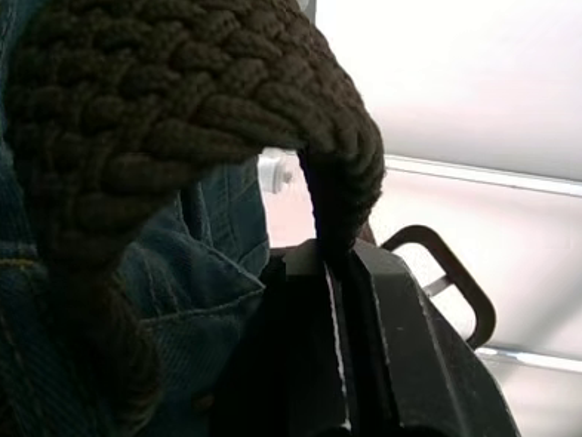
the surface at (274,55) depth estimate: 6.5 centimeters
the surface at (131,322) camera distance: 8.1 centimeters
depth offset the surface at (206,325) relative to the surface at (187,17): 5.6 centimeters
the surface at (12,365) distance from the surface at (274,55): 5.4 centimeters
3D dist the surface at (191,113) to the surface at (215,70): 0.5 centimeters
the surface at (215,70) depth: 6.2 centimeters
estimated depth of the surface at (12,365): 7.7 centimeters
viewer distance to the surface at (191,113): 6.1 centimeters
